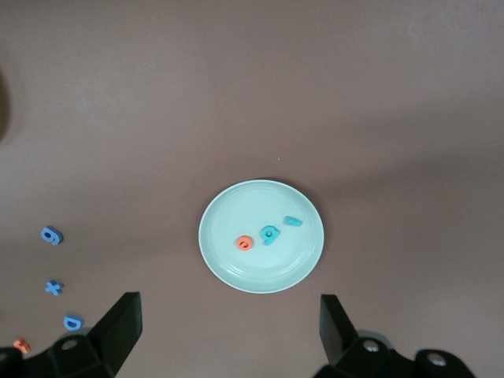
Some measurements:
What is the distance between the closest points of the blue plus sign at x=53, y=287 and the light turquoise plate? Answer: 0.28 metres
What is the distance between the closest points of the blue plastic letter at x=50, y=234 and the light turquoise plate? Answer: 0.25 metres
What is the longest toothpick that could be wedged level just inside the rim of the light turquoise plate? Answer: 0.19 metres
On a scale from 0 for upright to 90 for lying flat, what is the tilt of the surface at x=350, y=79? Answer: 90 degrees
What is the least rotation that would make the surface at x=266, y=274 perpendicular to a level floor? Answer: 66 degrees
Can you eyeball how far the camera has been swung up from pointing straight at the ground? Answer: 17 degrees
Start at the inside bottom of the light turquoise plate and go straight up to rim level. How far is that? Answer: 0.02 metres
